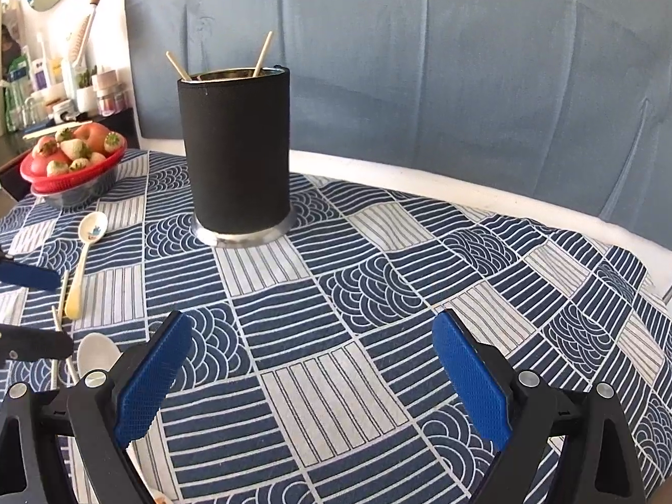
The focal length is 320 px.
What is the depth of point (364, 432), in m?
0.160
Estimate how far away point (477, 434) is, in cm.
14.8
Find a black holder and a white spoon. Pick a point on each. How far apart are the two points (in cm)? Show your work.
Black holder: pixel (233, 116), depth ≈ 24.2 cm
White spoon: pixel (94, 224), depth ≈ 32.0 cm
Offset across the image ≈ 21.7 cm
Depth offset = 32.0 - 24.2 = 7.8 cm
Straight-line distance = √(offset across the image² + depth offset²) = √(21.7² + 7.8²) = 23.1 cm
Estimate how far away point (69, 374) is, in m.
0.170
